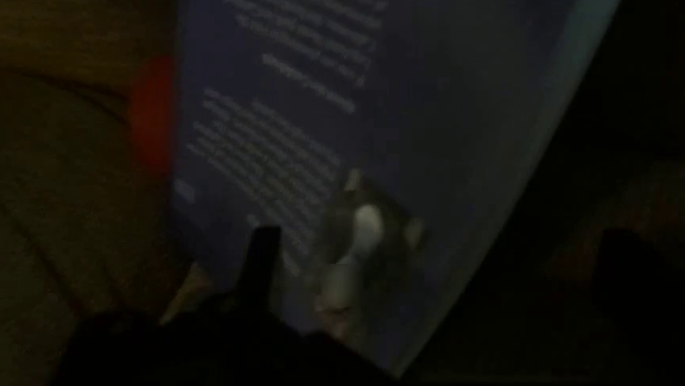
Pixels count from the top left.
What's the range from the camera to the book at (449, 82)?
Somewhere near 15.5 cm.
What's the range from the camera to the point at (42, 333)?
Somewhere near 28.9 cm.
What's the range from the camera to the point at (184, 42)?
Somewhere near 23.7 cm.
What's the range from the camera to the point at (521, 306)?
Somewhere near 18.2 cm.
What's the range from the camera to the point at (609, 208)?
Somewhere near 19.8 cm.
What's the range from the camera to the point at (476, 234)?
Somewhere near 15.6 cm.
